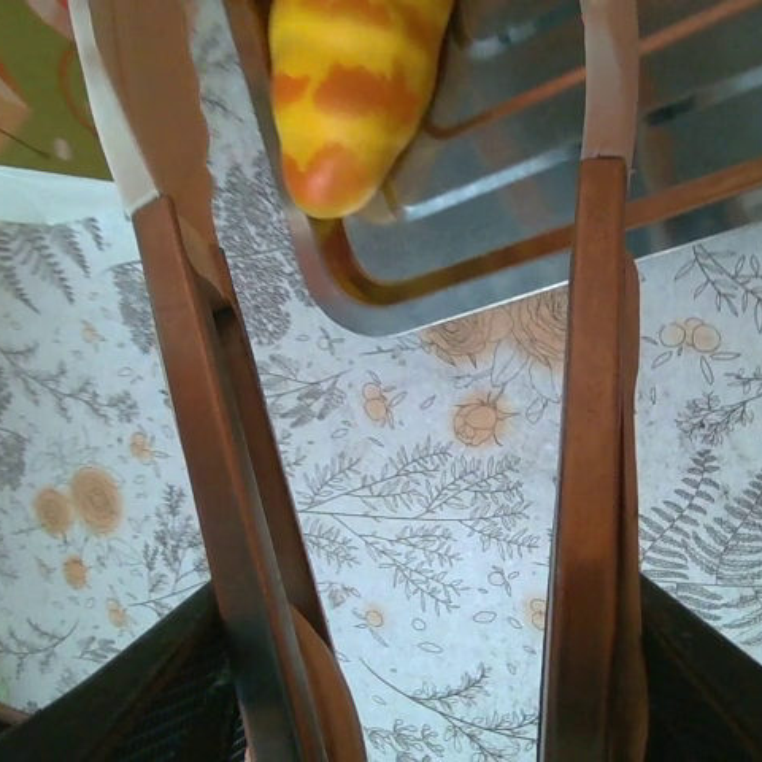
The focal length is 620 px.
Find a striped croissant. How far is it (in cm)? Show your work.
Pixel: (354, 88)
Opposite edges: (272, 109), (427, 109)
Apparent size = 427 - 272 = 155 px
Physical size: about 5.5 cm
Depth = focal length * physical size / apparent size = 620 * 5.5 / 155 = 22.0 cm
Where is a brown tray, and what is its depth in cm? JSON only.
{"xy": [743, 96], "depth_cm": 18.9}
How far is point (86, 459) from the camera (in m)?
0.343
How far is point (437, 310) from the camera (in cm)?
23.5
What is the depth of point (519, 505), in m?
0.242
